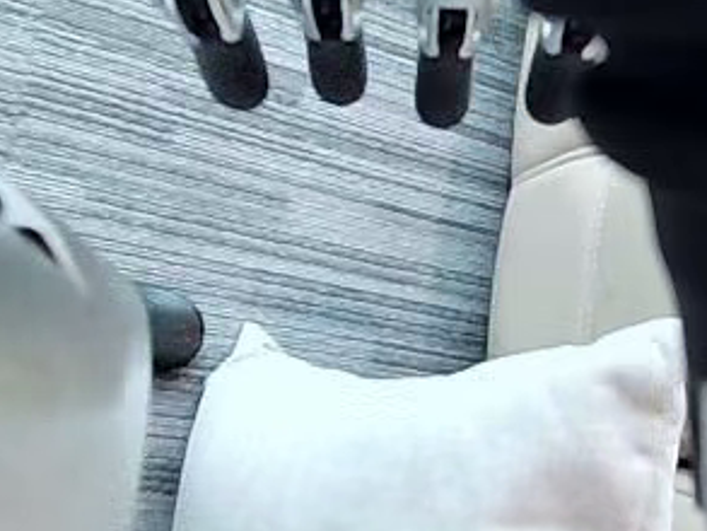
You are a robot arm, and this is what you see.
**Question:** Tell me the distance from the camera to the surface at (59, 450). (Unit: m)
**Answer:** 0.177m

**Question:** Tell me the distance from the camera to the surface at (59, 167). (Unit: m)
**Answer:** 0.552m

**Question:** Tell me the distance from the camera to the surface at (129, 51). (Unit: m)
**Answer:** 0.574m

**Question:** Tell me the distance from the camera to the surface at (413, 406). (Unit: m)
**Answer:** 0.333m

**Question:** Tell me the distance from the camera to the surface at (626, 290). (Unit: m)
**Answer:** 0.402m

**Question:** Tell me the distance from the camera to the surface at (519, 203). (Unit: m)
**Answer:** 0.555m

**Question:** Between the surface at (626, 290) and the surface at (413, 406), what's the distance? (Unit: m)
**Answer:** 0.154m

